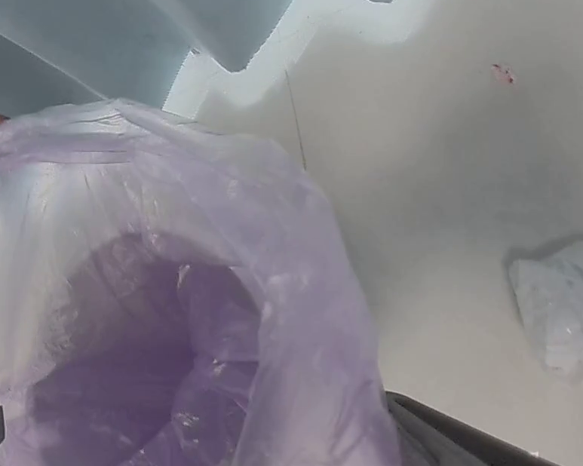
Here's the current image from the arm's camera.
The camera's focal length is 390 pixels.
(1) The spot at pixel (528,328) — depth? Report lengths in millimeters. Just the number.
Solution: 291
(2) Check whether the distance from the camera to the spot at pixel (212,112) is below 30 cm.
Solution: no
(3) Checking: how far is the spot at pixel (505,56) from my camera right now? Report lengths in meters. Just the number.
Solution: 0.384
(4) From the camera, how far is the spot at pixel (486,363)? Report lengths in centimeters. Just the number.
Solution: 34.2
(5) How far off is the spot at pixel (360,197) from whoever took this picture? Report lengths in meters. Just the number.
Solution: 0.435
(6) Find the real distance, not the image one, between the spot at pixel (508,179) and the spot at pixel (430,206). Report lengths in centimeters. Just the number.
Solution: 8.1
